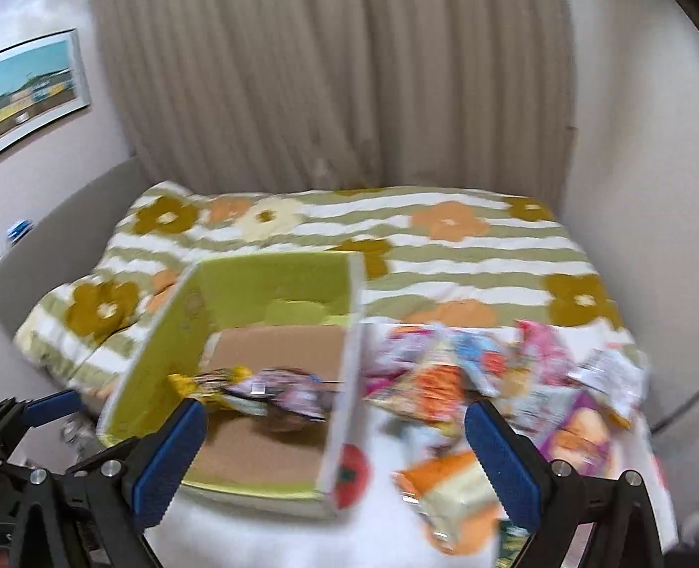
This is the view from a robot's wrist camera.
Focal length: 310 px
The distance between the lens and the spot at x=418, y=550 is 218 mm.
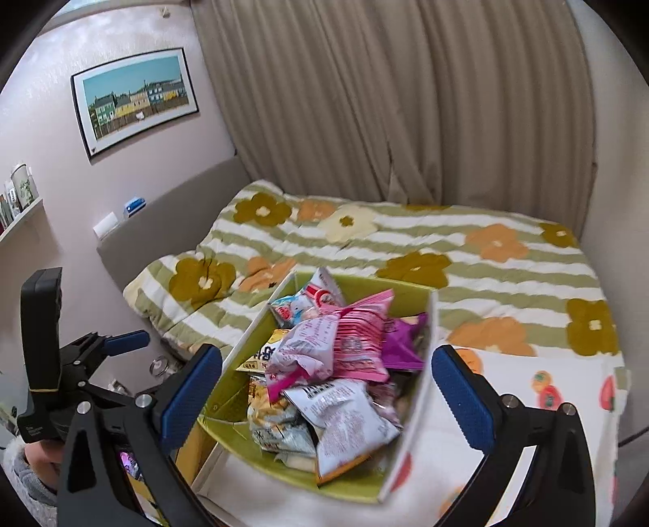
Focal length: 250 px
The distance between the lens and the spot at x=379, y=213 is 1150 mm.
